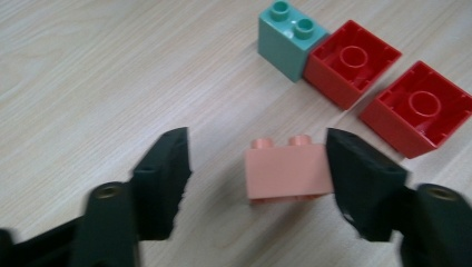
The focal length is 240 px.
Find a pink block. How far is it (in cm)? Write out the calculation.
Position in the image: (286, 174)
Edges: (246, 172), (327, 166)
Apparent size = sqrt((327 - 246)**2 + (172 - 166)**2) = 81 px
True size ~ 2.9 cm
Distance from the camera = focal length * true size / apparent size = 240 * 2.9 / 81 = 8.6 cm
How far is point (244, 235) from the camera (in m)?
0.114
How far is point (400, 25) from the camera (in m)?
0.149
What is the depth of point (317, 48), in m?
0.120
